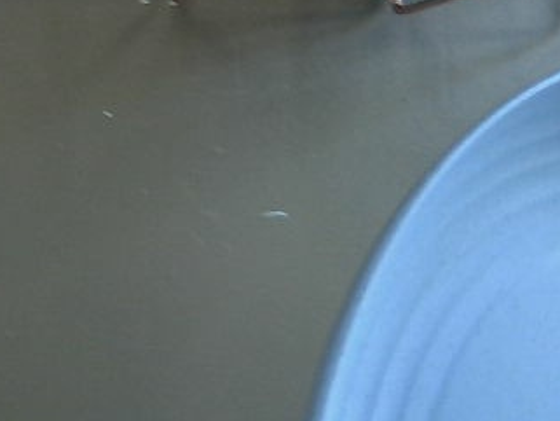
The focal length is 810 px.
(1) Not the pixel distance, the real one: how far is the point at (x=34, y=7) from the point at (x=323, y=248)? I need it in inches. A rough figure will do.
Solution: Approximately 5 in
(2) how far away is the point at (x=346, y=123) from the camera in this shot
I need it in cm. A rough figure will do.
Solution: Approximately 30 cm
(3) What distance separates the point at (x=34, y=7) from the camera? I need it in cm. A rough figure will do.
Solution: Approximately 26 cm
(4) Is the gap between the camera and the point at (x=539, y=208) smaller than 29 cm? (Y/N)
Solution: Y
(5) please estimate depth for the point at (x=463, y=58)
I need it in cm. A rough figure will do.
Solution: Approximately 32 cm
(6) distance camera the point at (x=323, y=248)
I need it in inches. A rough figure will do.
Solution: Approximately 12 in
